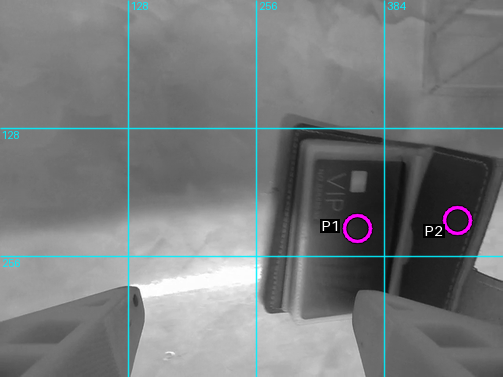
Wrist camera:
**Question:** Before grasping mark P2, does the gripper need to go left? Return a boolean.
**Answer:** false

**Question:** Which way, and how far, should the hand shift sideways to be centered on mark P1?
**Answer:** 56 millimeters right

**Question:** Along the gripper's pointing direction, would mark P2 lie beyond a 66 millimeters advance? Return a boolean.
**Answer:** false

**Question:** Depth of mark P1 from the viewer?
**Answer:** 158 millimeters

